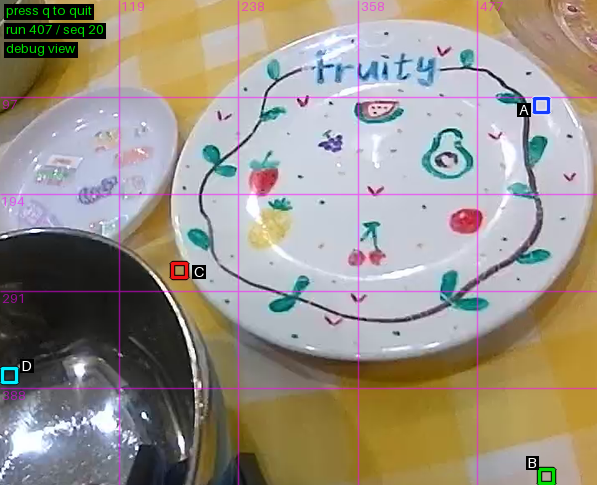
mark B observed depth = 0.158 m
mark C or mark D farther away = mark C
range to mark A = 0.214 m
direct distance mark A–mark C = 0.147 m
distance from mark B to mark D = 0.161 m
